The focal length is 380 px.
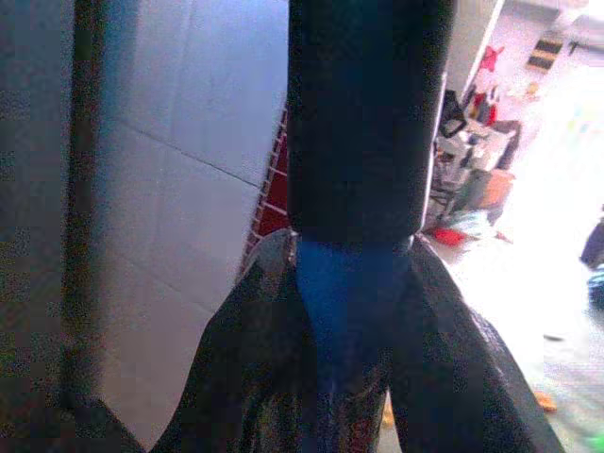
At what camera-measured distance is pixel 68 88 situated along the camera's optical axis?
575 millimetres

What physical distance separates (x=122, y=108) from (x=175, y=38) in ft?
0.473

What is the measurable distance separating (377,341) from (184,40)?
513mm

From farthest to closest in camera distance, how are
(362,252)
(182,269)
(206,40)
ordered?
1. (182,269)
2. (206,40)
3. (362,252)

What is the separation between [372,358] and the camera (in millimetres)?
73

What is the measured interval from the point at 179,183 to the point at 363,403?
515 millimetres

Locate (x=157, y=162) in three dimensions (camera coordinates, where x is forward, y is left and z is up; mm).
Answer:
(562, 212, 88)

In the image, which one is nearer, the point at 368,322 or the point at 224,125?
the point at 368,322

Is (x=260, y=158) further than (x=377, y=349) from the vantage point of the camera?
Yes

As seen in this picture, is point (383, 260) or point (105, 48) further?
point (105, 48)

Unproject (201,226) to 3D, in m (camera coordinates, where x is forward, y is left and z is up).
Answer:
(0.547, 0.143, -0.006)

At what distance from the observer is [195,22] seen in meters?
0.472

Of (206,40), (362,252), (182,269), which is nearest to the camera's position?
(362,252)

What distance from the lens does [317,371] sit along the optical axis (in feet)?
0.236

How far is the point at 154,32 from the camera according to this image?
50.7 centimetres

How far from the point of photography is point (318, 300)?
67mm

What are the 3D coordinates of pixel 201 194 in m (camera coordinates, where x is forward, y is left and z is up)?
(0.534, 0.140, 0.039)

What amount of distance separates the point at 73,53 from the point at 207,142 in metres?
0.260

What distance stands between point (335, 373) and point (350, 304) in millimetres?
16

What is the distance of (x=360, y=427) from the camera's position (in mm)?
81

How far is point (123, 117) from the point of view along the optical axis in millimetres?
572

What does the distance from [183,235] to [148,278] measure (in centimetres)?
12.6

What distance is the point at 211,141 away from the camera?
50.3cm
